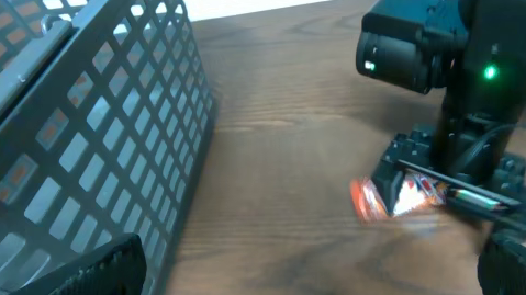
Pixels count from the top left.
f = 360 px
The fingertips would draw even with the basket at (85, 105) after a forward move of 15.0 cm.
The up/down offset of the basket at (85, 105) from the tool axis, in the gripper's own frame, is 2.1 cm down.
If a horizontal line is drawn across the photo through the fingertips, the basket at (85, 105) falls above it.
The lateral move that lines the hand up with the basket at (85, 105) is 15.1 cm to the left.
